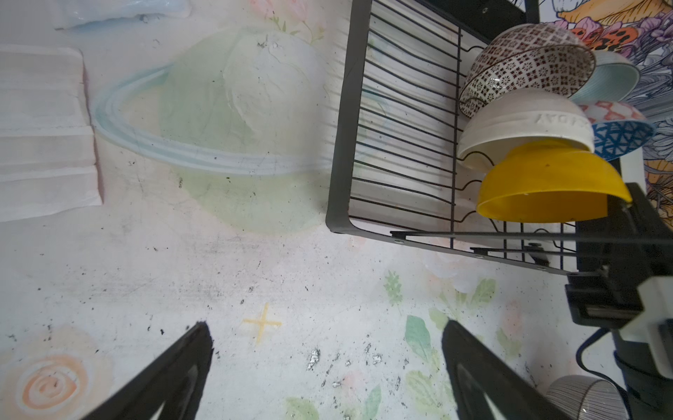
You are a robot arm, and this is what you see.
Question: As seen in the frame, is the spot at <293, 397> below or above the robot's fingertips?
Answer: below

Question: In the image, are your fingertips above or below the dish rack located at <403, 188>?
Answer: below

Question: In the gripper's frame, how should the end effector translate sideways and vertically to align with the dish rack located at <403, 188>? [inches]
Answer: right: 3.6 in, down: 0.9 in

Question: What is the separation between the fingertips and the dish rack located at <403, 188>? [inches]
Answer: around 8.4 in

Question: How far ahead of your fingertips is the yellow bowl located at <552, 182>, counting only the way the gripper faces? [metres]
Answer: around 0.120 m

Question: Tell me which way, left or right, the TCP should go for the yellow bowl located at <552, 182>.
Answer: right

